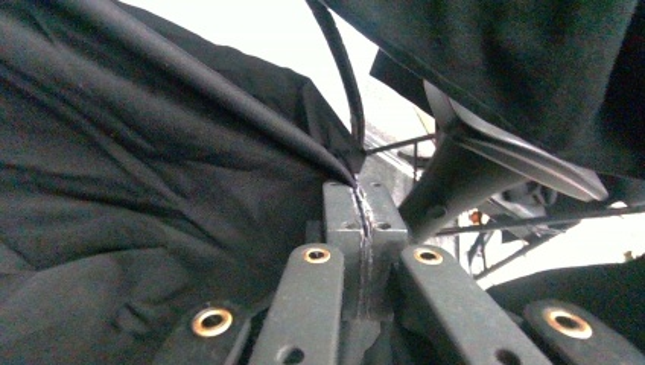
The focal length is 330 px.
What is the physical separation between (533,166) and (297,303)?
1.013ft

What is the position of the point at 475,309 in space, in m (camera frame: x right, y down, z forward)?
(0.027, 0.022, 0.058)

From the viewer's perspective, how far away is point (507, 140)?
271mm

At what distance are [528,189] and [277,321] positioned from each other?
93.0cm

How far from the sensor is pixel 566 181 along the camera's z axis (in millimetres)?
328

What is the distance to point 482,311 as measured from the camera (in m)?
0.058

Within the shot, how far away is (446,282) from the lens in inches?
2.59

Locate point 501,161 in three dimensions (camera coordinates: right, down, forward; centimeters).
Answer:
(15.7, -1.8, 29.0)

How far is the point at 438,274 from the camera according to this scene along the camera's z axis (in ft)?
0.224

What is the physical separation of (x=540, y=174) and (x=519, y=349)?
0.317 metres

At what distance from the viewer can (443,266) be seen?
7.1 cm

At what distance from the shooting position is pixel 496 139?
0.269 meters

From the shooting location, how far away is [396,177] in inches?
52.12
